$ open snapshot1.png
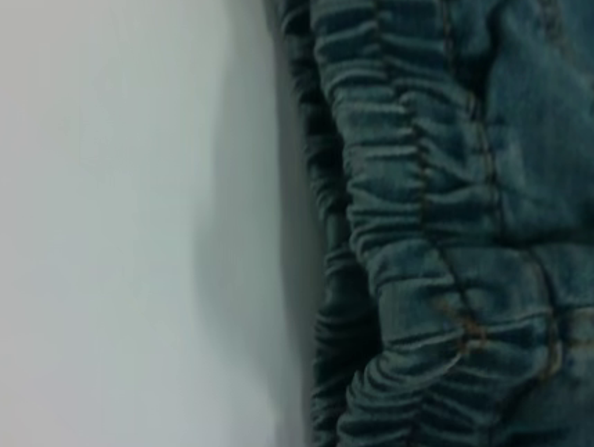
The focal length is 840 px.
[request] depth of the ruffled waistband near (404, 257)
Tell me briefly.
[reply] Around 19.7 centimeters.
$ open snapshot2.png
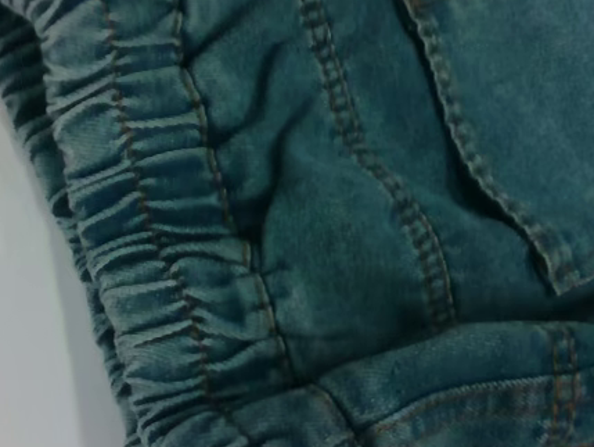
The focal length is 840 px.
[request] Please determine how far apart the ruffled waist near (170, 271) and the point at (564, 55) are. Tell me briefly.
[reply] Estimated: 18.8 centimeters.
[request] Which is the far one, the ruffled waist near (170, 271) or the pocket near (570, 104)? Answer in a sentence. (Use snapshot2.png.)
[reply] My answer is the pocket.
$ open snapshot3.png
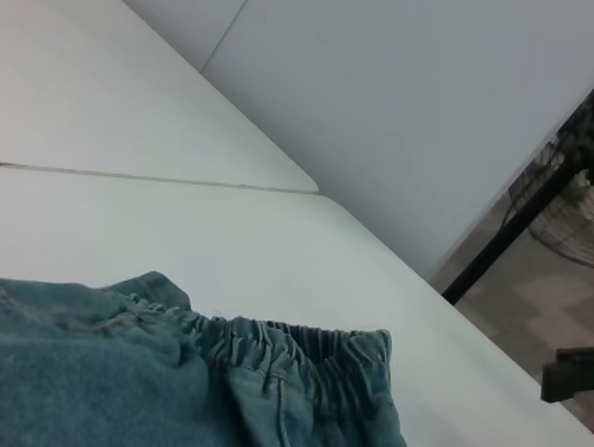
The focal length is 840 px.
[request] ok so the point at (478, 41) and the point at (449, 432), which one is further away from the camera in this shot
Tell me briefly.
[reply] Probably the point at (478, 41).
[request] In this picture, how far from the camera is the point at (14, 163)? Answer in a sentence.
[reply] It's about 53.4 centimeters away.
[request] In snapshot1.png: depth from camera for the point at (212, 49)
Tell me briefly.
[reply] 20.9 centimeters or so.
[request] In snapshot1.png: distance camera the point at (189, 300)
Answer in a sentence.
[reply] The depth is 19.5 centimeters.
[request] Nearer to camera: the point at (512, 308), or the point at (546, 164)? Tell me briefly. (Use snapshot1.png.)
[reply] Going with the point at (512, 308).
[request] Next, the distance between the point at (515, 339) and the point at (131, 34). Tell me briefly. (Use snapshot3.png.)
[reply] 250.9 centimeters or so.
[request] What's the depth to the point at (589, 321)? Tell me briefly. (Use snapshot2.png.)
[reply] Somewhere near 26.3 centimeters.
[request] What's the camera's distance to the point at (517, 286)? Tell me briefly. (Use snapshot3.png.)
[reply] Roughly 372.0 centimeters.
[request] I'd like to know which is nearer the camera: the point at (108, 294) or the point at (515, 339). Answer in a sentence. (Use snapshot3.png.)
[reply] I'd say the point at (108, 294).
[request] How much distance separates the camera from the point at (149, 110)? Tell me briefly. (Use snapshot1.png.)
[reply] 19.8 centimeters.
